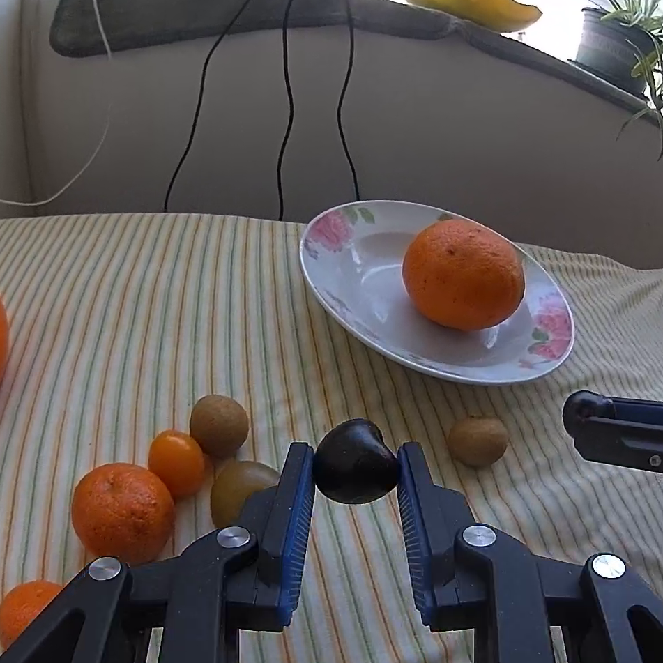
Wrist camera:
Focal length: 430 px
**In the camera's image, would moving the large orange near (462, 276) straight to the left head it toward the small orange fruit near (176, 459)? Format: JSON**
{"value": "yes"}

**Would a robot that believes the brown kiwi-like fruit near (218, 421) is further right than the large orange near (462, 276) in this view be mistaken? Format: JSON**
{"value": "yes"}

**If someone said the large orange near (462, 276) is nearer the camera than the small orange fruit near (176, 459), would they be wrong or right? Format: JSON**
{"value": "wrong"}

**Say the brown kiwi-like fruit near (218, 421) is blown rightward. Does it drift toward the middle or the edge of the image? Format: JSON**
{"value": "the middle"}

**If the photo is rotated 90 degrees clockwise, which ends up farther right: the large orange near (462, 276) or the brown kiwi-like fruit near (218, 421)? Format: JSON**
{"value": "the large orange"}

